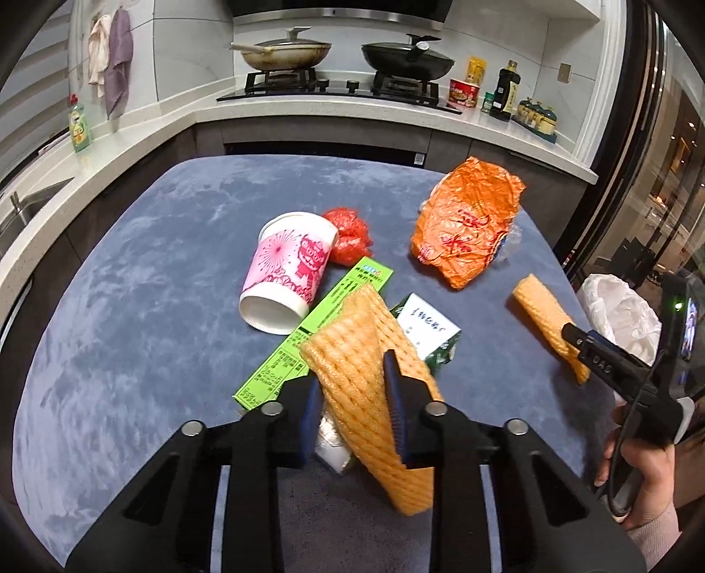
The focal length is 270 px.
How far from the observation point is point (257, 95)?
0.629 m

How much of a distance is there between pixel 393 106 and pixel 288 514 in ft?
2.586

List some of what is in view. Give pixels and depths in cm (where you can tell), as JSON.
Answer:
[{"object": "crumpled orange bag", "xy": [467, 220], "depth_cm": 25.7}, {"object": "flat green carton", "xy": [307, 335]}, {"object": "kitchen counter", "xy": [335, 110], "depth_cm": 58.7}, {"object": "green-and-white pack", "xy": [429, 326], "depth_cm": 17.1}, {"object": "pink-and-white paper cup", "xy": [287, 273], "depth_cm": 18.4}, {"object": "crumpled red bag", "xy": [350, 233], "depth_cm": 25.0}]

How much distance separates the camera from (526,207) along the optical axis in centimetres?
76.2

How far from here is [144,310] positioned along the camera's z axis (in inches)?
8.07

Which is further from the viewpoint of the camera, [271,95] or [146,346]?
[271,95]

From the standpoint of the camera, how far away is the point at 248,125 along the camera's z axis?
24.33 inches

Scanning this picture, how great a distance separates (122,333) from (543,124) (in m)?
1.304

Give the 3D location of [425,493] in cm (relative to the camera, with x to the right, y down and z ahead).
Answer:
(3.7, 10.7, 10.7)

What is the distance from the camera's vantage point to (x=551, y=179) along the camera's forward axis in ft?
2.180

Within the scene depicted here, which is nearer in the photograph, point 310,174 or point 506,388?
point 506,388

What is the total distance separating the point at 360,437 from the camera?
0.107m

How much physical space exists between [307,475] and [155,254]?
11.05 inches

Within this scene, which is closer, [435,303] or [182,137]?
[435,303]

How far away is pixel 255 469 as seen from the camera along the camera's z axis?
0.052 m

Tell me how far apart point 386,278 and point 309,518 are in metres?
0.182

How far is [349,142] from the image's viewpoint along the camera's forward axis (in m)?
0.665

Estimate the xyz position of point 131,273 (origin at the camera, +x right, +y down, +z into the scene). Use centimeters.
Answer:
(-25.1, -1.5, 23.2)
